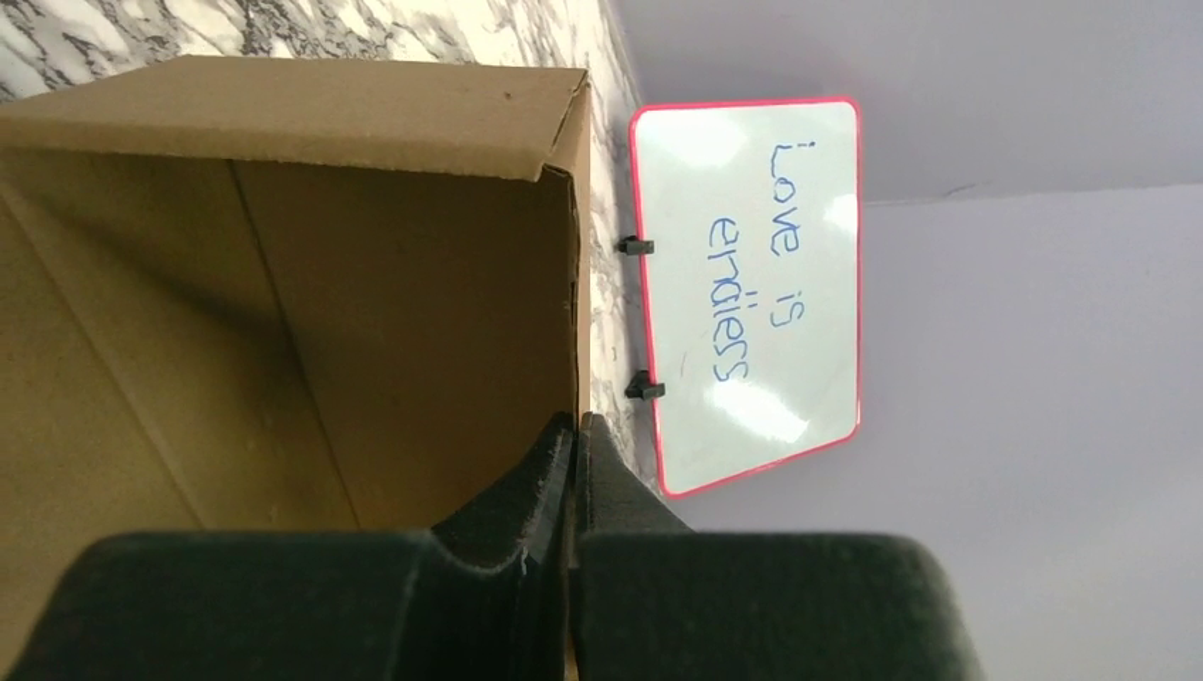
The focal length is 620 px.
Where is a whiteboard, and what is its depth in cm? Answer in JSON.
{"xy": [745, 166], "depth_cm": 64.9}
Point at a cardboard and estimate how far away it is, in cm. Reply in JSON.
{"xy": [294, 258], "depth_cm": 16.9}
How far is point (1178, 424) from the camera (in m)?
0.747
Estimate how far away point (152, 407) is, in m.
0.142
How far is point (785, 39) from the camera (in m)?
0.645
